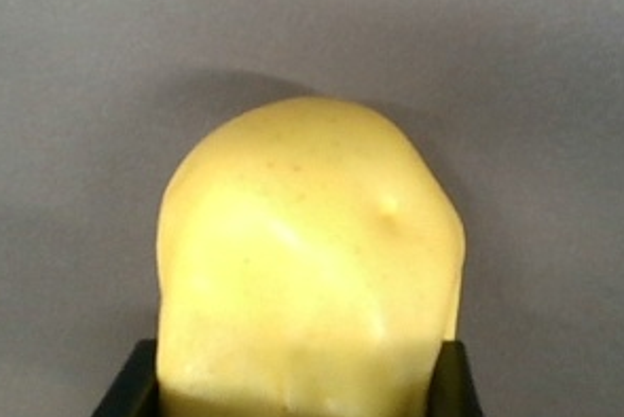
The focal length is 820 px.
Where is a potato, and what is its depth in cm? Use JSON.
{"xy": [309, 238], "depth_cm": 13.3}
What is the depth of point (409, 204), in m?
0.143
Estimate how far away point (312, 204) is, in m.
0.135
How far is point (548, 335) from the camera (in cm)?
18.4
